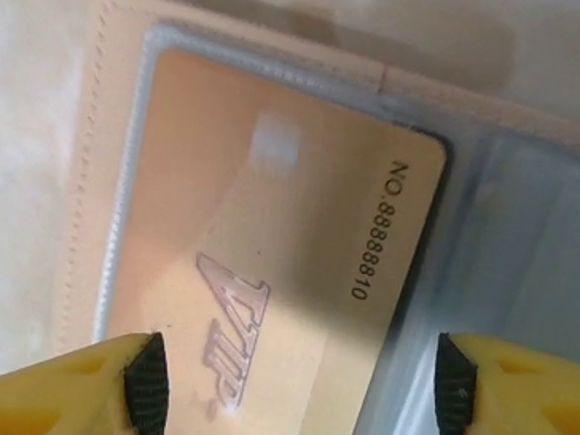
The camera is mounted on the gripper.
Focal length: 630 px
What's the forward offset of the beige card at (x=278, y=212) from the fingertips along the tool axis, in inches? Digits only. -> 0.9
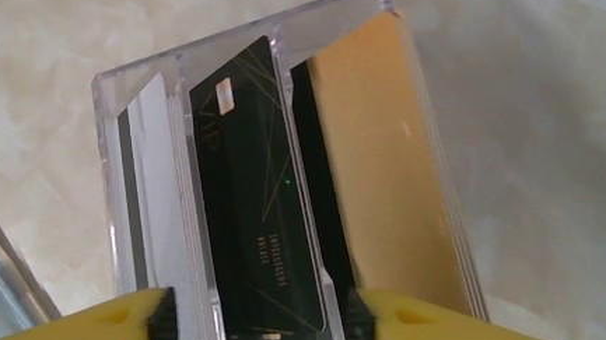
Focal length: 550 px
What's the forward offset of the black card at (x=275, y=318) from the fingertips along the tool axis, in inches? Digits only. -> 1.8
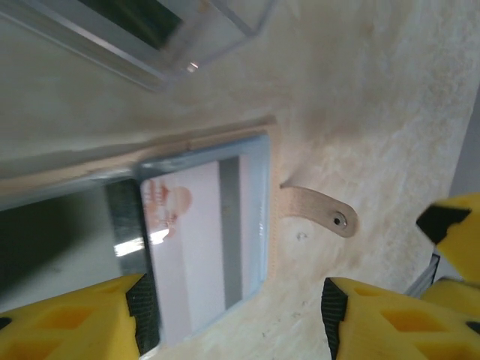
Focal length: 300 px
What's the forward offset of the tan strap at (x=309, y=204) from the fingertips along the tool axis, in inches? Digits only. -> 3.7
